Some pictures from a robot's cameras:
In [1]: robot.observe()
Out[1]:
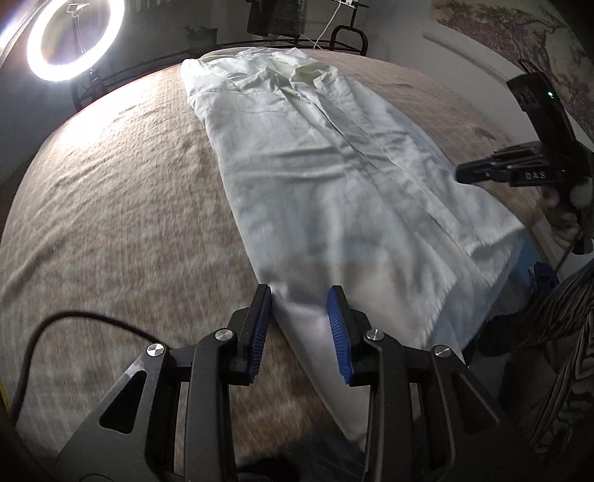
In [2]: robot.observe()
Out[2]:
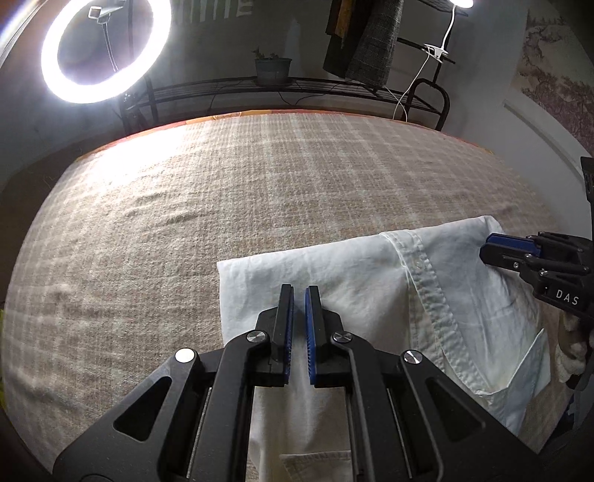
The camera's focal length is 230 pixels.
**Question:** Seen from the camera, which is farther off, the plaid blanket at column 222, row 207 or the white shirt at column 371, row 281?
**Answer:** The plaid blanket

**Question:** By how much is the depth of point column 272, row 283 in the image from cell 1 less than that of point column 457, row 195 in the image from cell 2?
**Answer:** 120 mm

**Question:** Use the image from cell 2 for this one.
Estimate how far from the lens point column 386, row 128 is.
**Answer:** About 328 mm

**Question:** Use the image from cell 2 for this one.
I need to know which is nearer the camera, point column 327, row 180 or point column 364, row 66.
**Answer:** Point column 327, row 180

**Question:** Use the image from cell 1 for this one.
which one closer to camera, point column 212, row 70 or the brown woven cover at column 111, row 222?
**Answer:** The brown woven cover at column 111, row 222

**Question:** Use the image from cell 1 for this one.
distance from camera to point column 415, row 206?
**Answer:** About 158 mm

